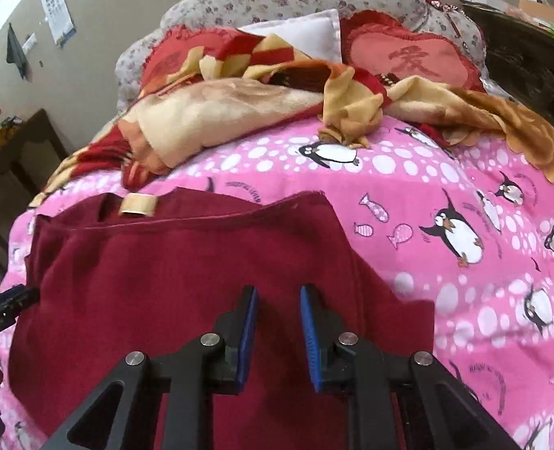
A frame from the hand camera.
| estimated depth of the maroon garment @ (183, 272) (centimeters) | 13 |
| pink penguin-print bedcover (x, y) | (482, 240) |
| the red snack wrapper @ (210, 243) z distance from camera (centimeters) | not in the image |
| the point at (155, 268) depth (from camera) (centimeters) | 14 |
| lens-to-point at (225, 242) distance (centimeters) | 14 |
